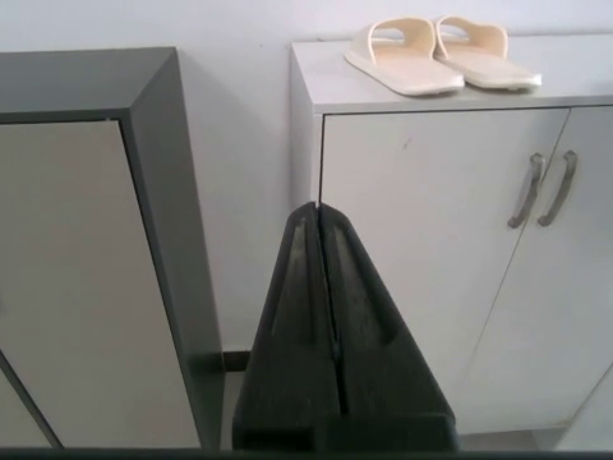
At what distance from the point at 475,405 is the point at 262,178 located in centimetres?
56.8

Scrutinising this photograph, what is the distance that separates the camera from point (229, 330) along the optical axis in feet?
2.98

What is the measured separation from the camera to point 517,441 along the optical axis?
2.746ft

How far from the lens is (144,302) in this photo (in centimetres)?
48.7

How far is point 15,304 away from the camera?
0.47 m

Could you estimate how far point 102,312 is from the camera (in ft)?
1.60

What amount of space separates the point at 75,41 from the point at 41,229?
0.30 m

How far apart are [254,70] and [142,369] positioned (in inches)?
17.84

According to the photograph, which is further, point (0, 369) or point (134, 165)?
point (0, 369)

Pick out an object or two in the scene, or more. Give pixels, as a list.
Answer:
- handles (534,183)

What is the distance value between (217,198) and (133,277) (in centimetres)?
27.6

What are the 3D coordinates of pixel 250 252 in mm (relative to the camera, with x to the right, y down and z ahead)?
(-106, 43, 786)

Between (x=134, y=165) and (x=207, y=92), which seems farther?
(x=207, y=92)

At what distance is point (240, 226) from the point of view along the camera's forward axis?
75.0 centimetres

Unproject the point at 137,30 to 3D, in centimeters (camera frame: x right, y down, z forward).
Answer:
(-23.1, -27.3, 55.7)

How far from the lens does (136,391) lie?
1.952 feet

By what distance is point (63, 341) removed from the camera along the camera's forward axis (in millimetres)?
515

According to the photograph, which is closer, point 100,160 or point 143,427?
point 100,160
